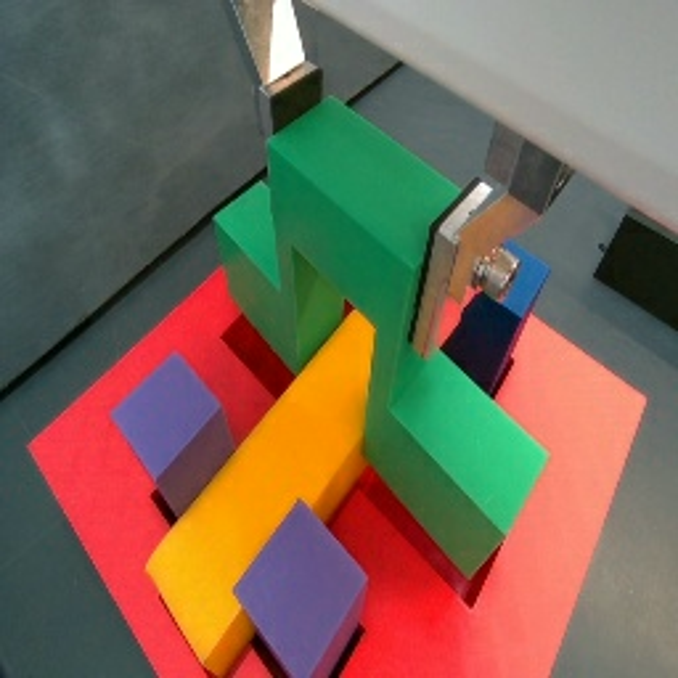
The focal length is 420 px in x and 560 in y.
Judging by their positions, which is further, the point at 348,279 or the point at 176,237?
the point at 176,237

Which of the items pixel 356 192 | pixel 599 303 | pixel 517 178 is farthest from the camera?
pixel 599 303

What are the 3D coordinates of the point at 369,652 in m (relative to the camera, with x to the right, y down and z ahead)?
(0.016, 0.094, 0.166)

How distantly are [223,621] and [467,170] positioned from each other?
0.365 meters

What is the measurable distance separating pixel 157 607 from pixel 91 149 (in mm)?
259

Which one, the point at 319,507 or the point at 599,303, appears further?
the point at 599,303

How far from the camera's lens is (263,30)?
0.129 metres

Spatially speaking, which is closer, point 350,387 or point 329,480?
point 329,480

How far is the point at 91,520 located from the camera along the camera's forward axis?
0.623ft

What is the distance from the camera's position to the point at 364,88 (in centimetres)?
45.6

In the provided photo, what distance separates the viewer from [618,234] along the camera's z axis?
0.306 metres

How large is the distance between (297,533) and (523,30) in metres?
0.114

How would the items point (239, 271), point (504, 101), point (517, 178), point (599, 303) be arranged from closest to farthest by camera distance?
point (504, 101) → point (517, 178) → point (239, 271) → point (599, 303)

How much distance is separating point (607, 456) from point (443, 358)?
108 mm

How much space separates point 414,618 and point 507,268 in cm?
12.2

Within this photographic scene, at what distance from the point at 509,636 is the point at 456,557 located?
34 millimetres

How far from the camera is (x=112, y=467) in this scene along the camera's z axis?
20.2cm

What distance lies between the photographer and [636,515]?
0.803 feet

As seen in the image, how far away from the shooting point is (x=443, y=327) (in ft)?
0.406

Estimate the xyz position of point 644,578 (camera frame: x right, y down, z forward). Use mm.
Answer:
(175, 99, 229)

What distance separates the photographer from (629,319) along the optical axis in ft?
1.029

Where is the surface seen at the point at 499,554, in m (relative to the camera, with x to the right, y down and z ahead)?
(0.075, 0.071, 0.182)

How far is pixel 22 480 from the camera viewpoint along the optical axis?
25.7 centimetres
